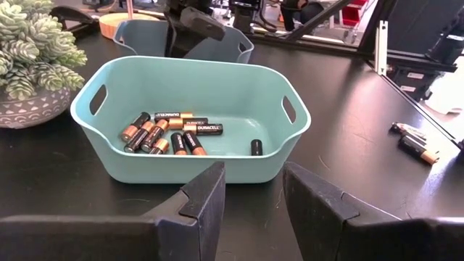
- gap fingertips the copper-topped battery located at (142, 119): 251mm
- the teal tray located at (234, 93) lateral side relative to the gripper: left
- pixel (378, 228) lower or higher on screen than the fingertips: lower
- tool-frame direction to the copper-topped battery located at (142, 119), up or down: down
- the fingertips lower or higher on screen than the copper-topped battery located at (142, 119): lower
